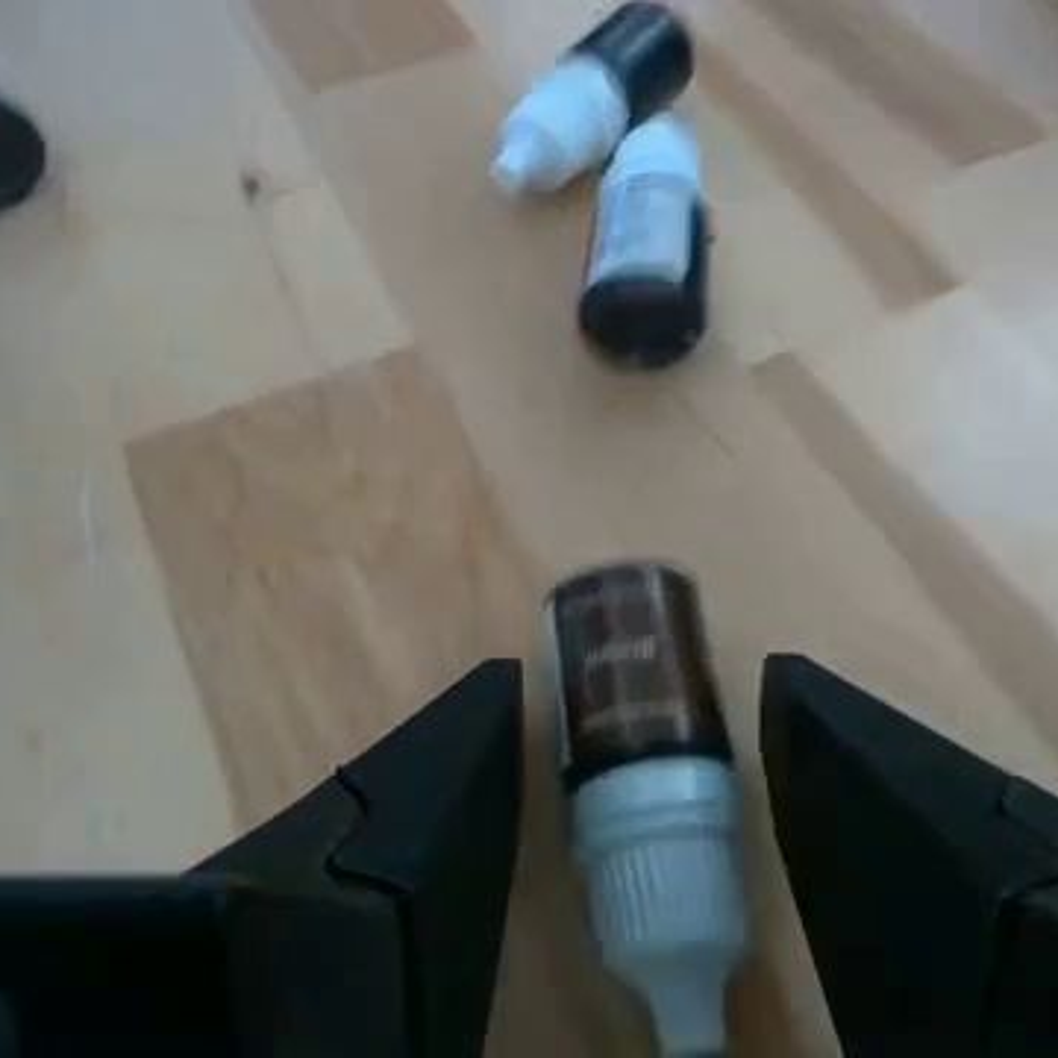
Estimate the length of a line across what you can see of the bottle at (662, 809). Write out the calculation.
Actual span ≈ 1.7 cm
Endpoints: (574, 826), (738, 795)
Span in pixels = √((738 − 574)² + (826 − 795)²) = 167 px
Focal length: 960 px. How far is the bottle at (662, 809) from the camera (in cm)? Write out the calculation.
Depth = focal length × actual span / span in pixels = 960 × 1.7 / 167 = 9.8 cm
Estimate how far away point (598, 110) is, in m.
0.160
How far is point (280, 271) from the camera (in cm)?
15.7
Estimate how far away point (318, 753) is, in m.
0.112
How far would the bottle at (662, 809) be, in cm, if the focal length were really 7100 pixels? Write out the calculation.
Depth = focal length × actual span / span in pixels = 7100 × 1.7 / 167 = 72.3 cm
